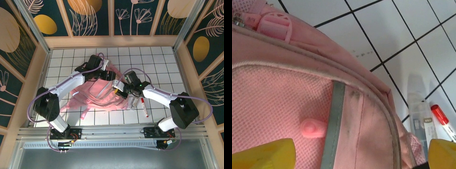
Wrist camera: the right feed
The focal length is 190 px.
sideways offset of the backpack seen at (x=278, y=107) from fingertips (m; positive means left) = 0.066
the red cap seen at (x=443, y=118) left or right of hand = right
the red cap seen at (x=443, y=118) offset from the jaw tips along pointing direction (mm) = 207
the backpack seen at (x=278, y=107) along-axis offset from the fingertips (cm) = 5.7
